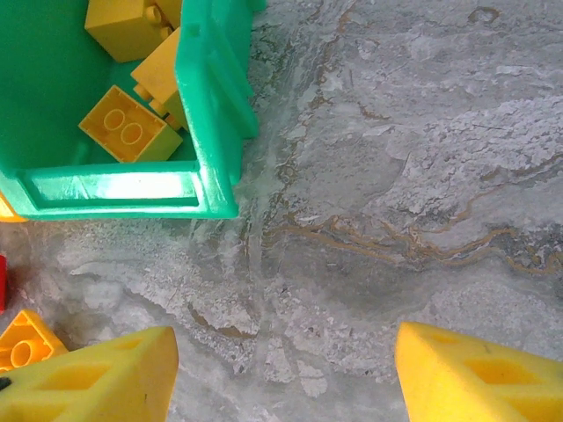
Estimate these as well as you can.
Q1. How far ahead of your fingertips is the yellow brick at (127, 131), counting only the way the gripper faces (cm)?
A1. 12.0

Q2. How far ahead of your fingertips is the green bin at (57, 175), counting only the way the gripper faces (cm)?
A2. 8.6

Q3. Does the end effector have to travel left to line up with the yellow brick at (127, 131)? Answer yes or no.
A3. yes

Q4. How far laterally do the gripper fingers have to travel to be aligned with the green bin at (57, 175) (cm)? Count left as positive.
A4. +10.9

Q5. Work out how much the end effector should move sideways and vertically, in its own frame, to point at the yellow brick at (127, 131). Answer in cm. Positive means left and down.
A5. +8.6, -3.1

